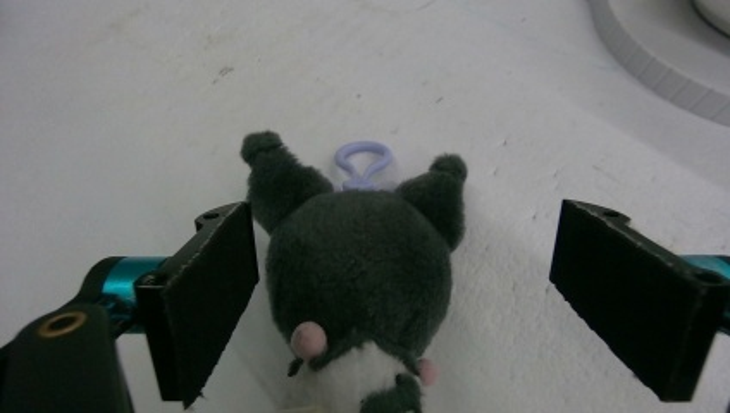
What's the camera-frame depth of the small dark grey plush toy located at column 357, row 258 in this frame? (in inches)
approx. 4.2in

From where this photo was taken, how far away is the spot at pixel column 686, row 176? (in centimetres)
approx. 17.5cm

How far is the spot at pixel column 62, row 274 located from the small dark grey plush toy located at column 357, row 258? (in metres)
approx. 0.139m

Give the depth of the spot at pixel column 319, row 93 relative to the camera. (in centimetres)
approx. 20.4cm

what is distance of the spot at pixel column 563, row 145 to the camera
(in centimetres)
approx. 18.6cm

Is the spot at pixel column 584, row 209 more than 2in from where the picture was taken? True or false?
true

